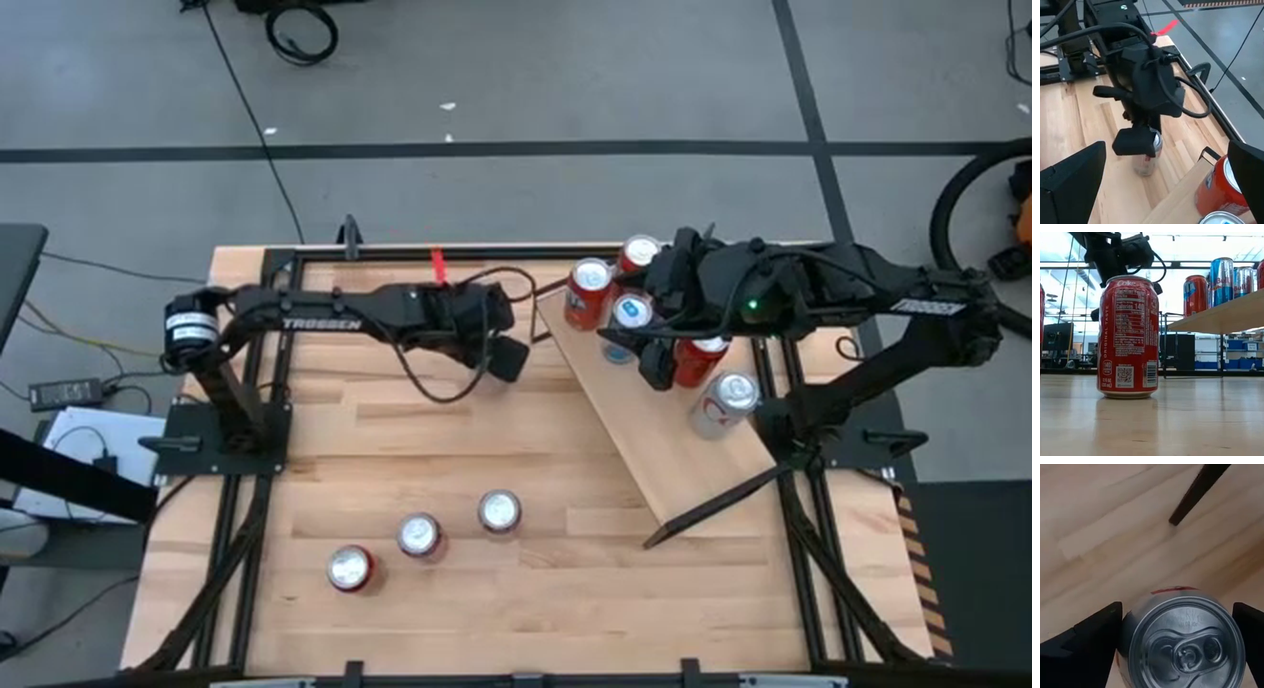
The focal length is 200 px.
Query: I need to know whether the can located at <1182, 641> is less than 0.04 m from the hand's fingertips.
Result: Yes
